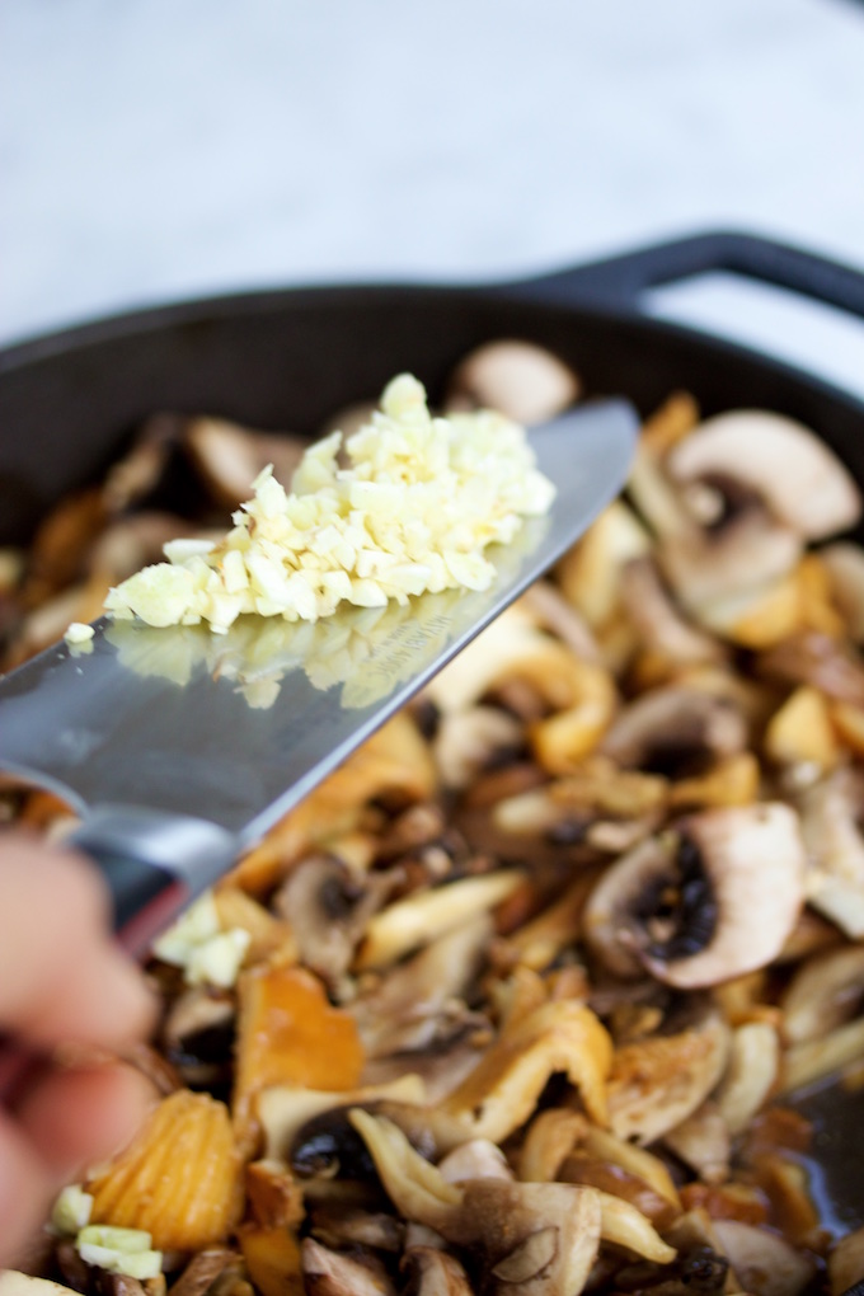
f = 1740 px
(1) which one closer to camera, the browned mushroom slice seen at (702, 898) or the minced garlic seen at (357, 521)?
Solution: The minced garlic.
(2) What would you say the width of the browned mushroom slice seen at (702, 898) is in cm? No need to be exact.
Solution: 3 centimetres.
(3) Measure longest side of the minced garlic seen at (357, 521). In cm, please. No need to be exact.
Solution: 7 centimetres.
